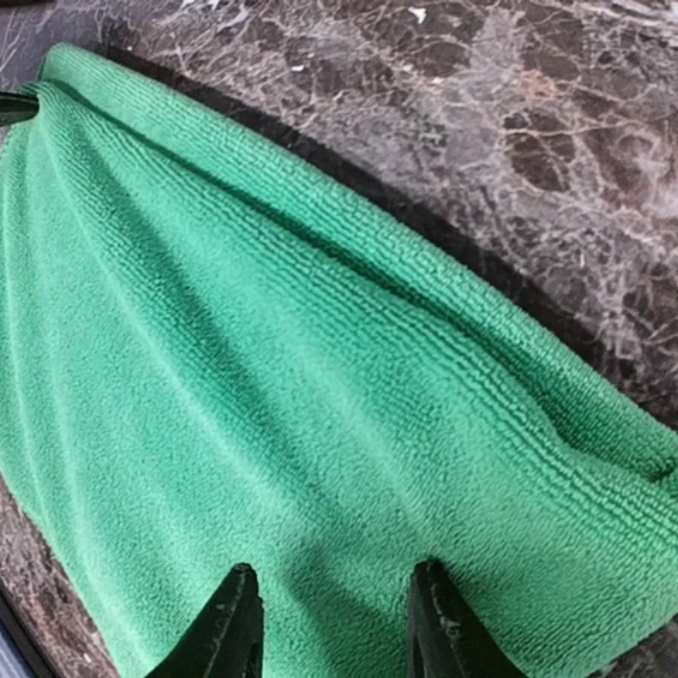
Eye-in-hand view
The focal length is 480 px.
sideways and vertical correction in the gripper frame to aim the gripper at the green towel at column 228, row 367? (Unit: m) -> 0.025 metres to the left, 0.033 metres up
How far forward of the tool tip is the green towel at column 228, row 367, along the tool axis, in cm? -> 3.5 centimetres
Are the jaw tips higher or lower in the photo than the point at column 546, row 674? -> higher
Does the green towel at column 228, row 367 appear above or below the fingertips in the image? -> above
